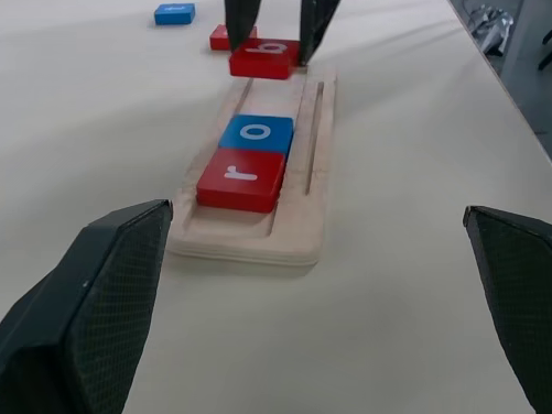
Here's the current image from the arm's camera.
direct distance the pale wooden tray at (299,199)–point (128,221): 3.4in
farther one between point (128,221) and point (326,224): point (326,224)
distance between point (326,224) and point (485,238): 3.4in
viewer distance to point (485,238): 3.7in
